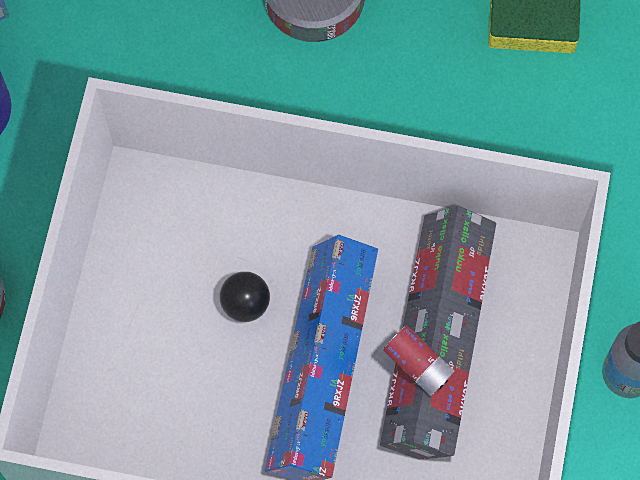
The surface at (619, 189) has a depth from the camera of 1.53 m.
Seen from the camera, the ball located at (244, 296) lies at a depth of 1.46 m.
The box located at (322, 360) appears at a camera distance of 1.43 m.
